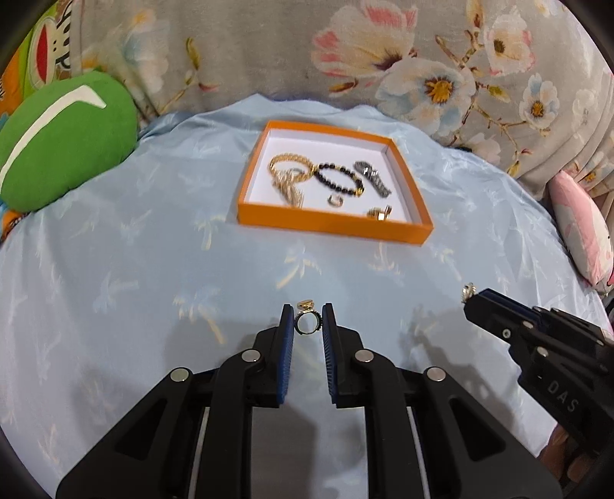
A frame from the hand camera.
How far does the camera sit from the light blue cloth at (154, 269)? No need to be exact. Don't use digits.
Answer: eighteen centimetres
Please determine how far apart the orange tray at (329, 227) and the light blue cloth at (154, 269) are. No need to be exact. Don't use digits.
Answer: seventeen centimetres
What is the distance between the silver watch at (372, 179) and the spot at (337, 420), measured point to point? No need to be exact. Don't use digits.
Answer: twenty-nine centimetres
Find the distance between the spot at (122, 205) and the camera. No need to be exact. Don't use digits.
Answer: twenty-two centimetres
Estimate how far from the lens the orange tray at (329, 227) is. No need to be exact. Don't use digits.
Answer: twenty-three centimetres
